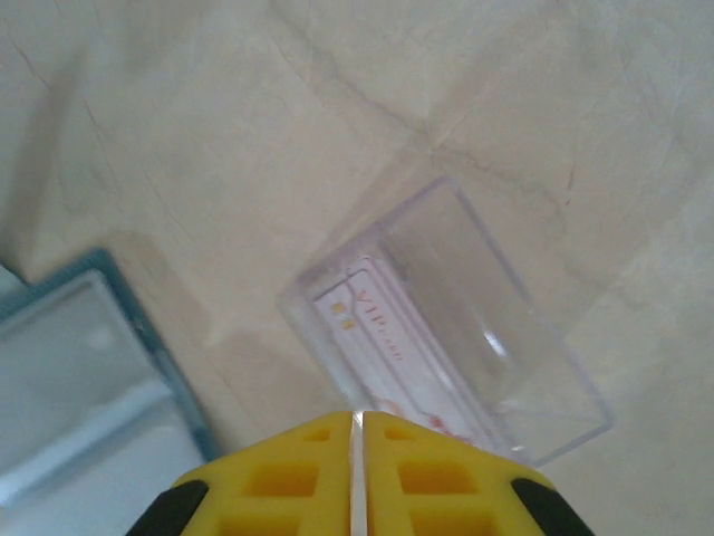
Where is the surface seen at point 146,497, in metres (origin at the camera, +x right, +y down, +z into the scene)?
(-0.089, 0.099, 0.189)

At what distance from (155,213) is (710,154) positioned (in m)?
0.273

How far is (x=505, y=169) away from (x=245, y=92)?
0.435 feet

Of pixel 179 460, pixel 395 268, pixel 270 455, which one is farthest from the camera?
pixel 179 460

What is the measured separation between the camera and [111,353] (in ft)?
0.654

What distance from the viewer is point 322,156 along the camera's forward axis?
0.698ft

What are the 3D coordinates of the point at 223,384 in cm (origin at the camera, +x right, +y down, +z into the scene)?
(-6.1, 5.5, 20.9)

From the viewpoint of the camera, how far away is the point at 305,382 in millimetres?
210

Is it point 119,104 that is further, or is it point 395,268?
point 119,104

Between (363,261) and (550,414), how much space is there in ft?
0.414

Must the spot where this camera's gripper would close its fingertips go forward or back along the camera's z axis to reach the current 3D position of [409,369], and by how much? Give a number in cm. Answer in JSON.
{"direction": "forward", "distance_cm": 7.6}

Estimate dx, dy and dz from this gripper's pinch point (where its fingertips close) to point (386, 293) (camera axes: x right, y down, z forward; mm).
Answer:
(11, -27, 68)

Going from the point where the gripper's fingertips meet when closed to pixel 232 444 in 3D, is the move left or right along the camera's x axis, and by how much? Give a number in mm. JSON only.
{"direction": "left", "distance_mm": 58}

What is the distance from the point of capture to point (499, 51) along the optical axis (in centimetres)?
21.5

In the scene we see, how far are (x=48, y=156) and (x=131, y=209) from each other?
0.049 meters

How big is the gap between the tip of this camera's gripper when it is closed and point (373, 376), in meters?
0.094

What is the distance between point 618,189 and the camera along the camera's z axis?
213mm

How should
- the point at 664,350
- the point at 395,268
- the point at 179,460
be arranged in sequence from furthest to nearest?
the point at 664,350
the point at 179,460
the point at 395,268

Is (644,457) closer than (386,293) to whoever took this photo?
No

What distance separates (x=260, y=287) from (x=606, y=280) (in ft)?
0.550

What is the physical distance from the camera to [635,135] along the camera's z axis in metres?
0.214

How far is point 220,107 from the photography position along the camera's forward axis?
0.214 m

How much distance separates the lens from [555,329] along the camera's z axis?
21.1cm

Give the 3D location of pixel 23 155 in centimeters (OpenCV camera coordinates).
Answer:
(-16.0, -5.6, 21.2)

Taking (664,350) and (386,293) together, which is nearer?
(386,293)

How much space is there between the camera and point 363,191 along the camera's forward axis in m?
0.212

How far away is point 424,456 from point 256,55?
0.677 feet
